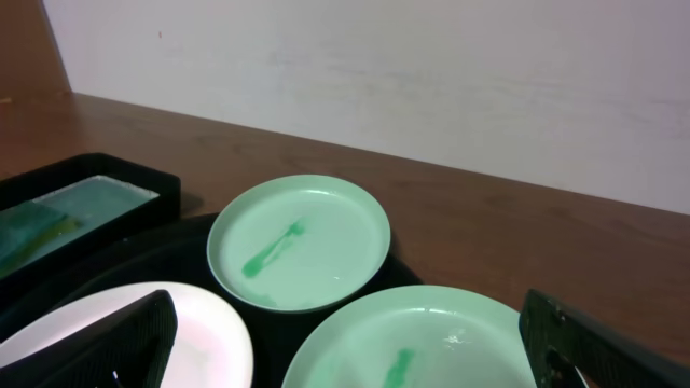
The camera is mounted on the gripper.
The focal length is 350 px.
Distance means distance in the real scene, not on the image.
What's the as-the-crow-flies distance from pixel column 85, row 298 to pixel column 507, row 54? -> Looks like 578 mm.
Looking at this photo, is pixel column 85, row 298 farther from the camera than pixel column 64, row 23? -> no
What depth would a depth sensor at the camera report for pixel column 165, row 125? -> 721 mm or so.
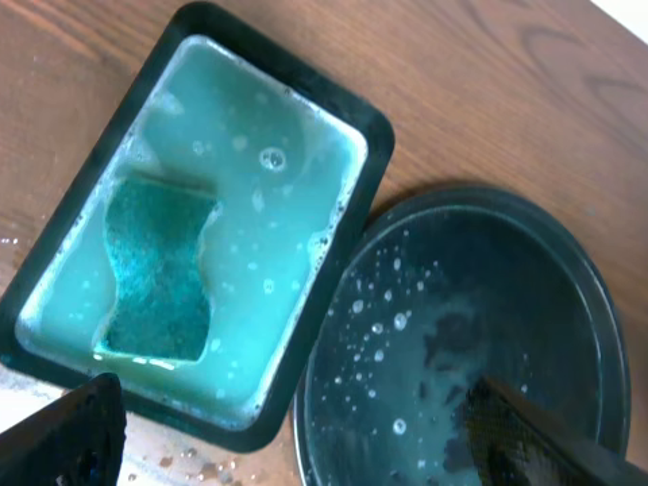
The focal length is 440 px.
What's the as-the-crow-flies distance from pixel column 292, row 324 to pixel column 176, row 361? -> Looks like 89 mm.
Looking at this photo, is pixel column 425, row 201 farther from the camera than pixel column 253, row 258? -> yes
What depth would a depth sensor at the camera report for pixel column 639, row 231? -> 529 mm or so.
